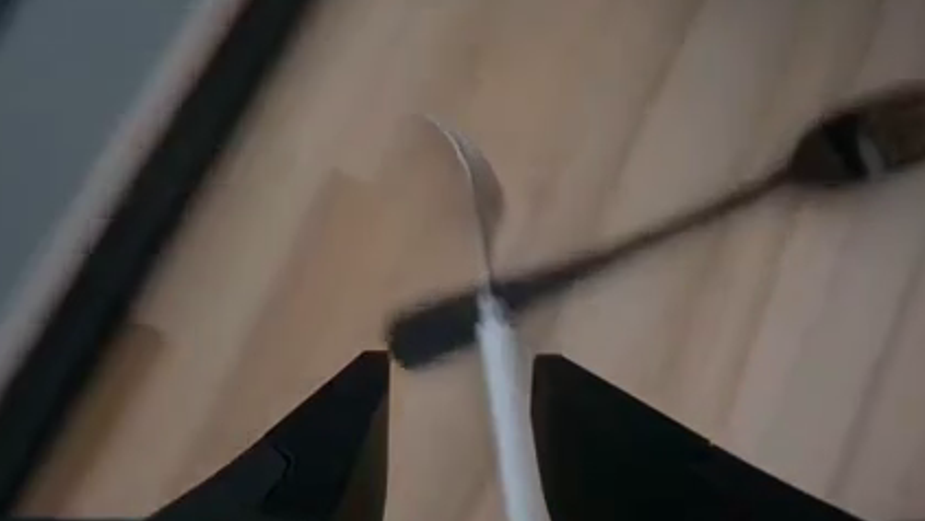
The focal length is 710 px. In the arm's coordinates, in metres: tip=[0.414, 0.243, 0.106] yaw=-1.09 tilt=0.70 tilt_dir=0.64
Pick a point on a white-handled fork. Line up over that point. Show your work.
White-handled fork: pixel (497, 406)
Spot straight below the gripper: (492, 455)
Error right in the image ≈ 0.002 m
Error up in the image ≈ 0.014 m
Image right, in the arm's axes = (cos(yaw), sin(yaw)) = (cos(-1.09), sin(-1.09)) = (0.462, -0.887)
Image up, in the arm's axes = (-sin(yaw), cos(yaw)) = (0.887, 0.462)
Move = error right × image right + error up × image up = 0.002 × (0.462, -0.887) + 0.014 × (0.887, 0.462) = (0.013, 0.005) m
Target = tip + move = (0.414, 0.243) + (0.013, 0.005) = (0.427, 0.248) m
Distance to move = √(0.013² + 0.005²) = 0.014 m
Lined up already (within 0.02 m)? 0.014 < 0.02, so yes
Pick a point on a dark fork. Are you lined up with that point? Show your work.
Dark fork: pixel (845, 147)
Spot straight below the gripper: (492, 455)
Error right in the image ≈ 0.112 m
Error up in the image ≈ 0.089 m
Image right, in the arm's axes = (cos(yaw), sin(yaw)) = (cos(-1.09), sin(-1.09)) = (0.462, -0.887)
Image up, in the arm's axes = (-sin(yaw), cos(yaw)) = (0.887, 0.462)
Move = error right × image right + error up × image up = 0.112 × (0.462, -0.887) + 0.089 × (0.887, 0.462) = (0.131, -0.058) m
Target = tip + move = (0.414, 0.243) + (0.131, -0.058) = (0.545, 0.185) m
Distance to move = √(0.131² + (-0.058)²) = 0.143 m
Lined up (within 0.02 m)? 0.143 ≥ 0.02, so no
